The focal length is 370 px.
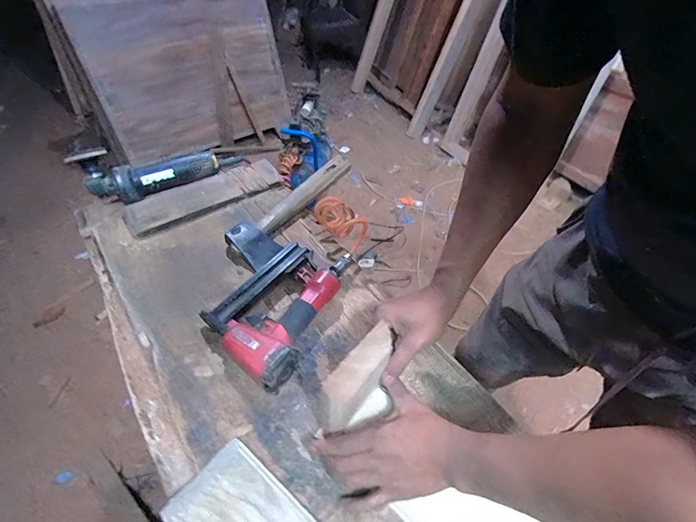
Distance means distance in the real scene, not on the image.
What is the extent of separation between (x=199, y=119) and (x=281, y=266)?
2.20 meters

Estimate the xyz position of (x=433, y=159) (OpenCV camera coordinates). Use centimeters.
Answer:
(58.0, -68.9, 251.4)

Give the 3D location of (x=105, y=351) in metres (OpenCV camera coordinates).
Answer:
(-0.967, 0.362, 1.476)

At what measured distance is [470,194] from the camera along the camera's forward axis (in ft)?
1.44

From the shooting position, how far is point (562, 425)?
1.14 meters

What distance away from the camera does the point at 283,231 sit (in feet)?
2.39

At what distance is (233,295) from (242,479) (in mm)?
263

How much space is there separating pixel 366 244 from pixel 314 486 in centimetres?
126.6

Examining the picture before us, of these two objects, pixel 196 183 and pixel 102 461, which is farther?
pixel 102 461

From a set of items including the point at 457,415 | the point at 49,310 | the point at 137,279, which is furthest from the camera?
the point at 49,310

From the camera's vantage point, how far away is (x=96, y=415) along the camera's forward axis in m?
1.32

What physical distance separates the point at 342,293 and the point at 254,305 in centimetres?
14.8

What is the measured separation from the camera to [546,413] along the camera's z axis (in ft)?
3.82

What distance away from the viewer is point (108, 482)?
3.825 ft

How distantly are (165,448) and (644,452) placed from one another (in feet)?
1.67

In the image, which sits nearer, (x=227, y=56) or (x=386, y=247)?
(x=386, y=247)

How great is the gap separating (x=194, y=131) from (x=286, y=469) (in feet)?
8.04

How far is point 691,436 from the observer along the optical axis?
22.5cm

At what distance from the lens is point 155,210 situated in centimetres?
74.0

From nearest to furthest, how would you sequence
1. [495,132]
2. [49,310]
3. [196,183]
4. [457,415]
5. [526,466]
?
[526,466], [495,132], [457,415], [196,183], [49,310]

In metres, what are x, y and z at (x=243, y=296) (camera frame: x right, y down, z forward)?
(-0.166, 0.057, 0.590)

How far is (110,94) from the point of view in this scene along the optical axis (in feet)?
6.63

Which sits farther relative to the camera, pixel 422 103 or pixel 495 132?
pixel 422 103
